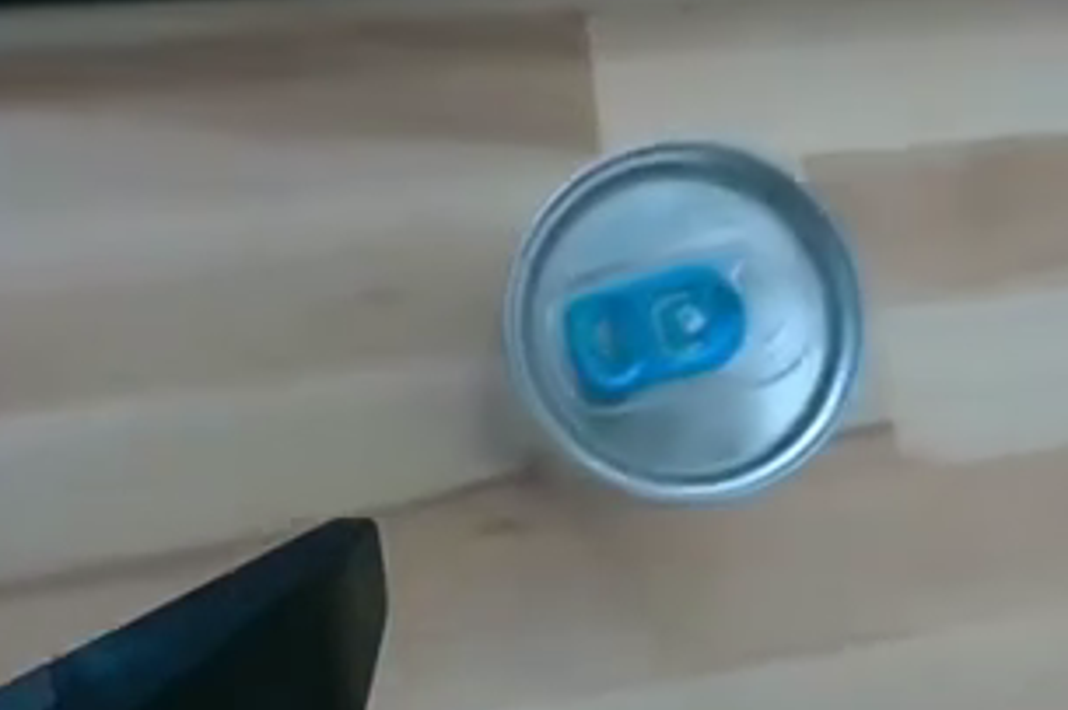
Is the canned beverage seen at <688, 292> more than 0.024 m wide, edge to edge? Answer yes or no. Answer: yes
